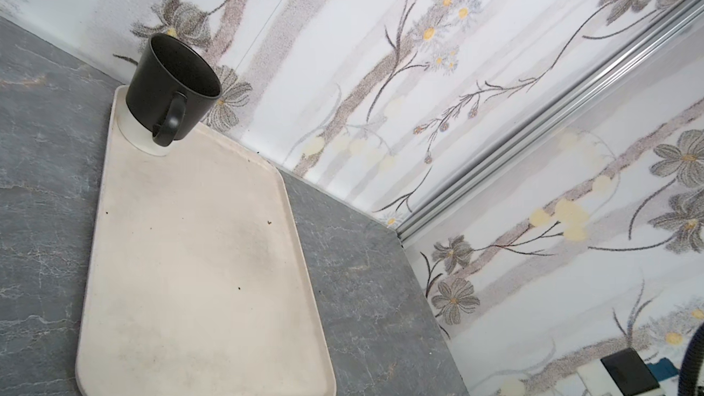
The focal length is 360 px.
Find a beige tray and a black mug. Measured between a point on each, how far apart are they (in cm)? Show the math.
Beige tray: at (200, 324), depth ≈ 34.7 cm
Black mug: at (175, 84), depth ≈ 36.6 cm
Offset in the image plane ≈ 22.6 cm
Depth offset = 36.6 - 34.7 = 1.9 cm
Straight-line distance = √(offset in the image plane² + depth offset²) = √(22.6² + 1.9²) = 22.7 cm
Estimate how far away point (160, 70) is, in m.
0.362
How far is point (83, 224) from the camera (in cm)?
32.3
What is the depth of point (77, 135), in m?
0.374
